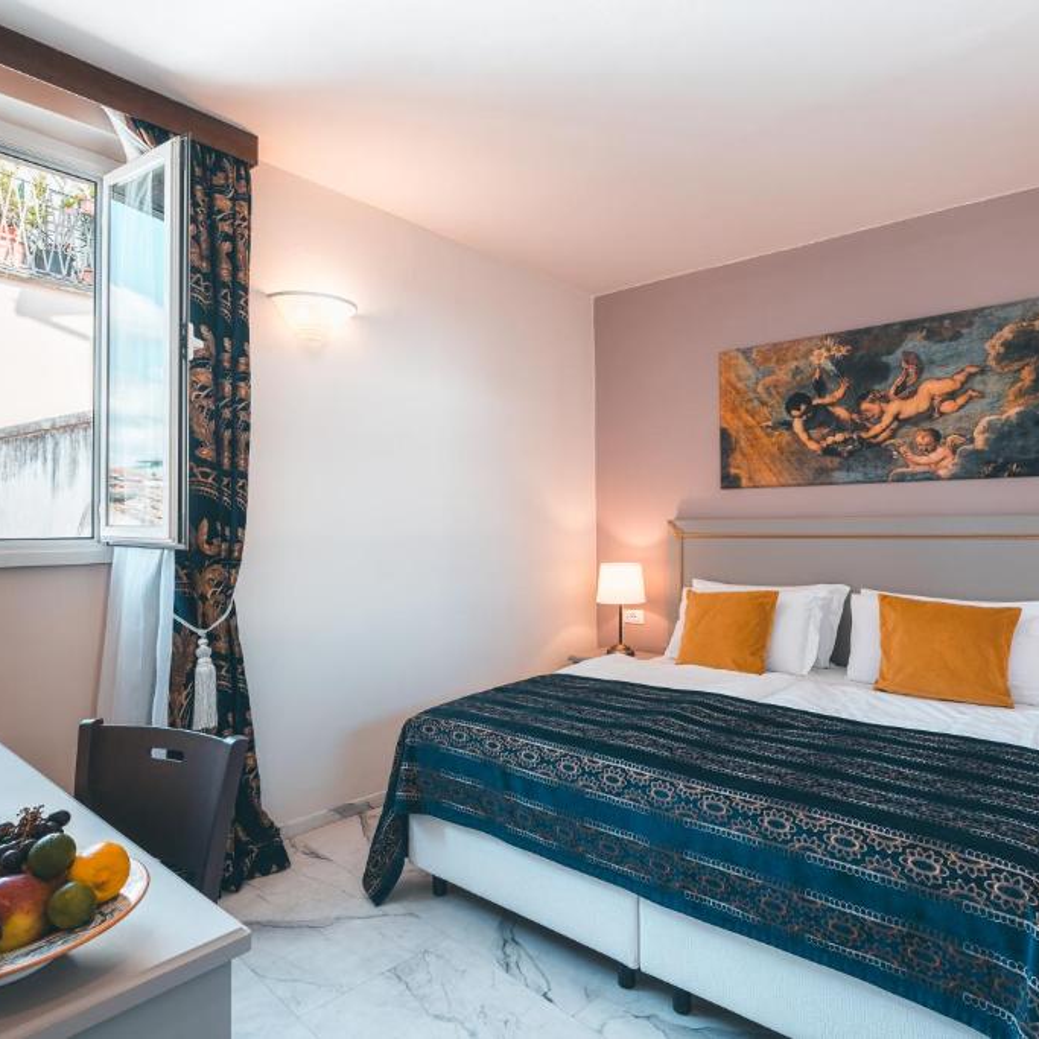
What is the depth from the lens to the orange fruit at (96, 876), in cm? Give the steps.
Edge pixels: (123, 845), (87, 888)
True size across the line of sight: about 6.6 cm
Size in pixels = sqrt((123 - 87)^2 + (888 - 845)^2) = 56 px
Focal length: about 750 px
Distance from the camera = focal length * true size / size in pixels = 750 * 6.6 / 56 = 88.4 cm
